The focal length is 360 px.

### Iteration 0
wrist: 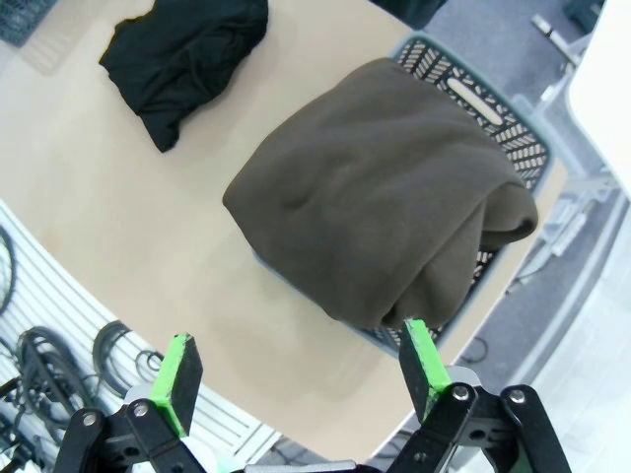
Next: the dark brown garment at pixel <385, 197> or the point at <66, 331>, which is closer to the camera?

dark brown garment at pixel <385, 197>

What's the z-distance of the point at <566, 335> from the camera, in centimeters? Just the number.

137.2

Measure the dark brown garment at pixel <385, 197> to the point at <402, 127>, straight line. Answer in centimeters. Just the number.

5.9


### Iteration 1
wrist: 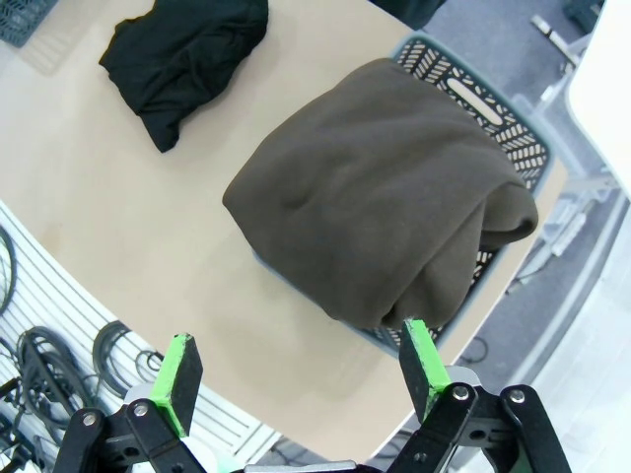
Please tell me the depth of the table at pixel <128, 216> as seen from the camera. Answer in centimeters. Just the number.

45.4

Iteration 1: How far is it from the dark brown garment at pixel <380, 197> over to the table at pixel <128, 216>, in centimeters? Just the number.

37.1

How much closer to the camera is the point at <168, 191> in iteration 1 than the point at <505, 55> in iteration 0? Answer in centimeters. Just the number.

88.5

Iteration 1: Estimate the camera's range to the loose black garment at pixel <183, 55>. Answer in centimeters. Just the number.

38.1

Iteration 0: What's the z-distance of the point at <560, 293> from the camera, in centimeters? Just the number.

140.4

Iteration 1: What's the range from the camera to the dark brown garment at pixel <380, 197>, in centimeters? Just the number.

24.1

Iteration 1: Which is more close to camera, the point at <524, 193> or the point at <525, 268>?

point at <524, 193>

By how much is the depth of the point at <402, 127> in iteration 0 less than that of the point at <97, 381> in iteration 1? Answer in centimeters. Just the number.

35.1

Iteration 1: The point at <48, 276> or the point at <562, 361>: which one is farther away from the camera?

point at <562, 361>

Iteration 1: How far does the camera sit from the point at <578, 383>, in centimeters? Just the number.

113.0

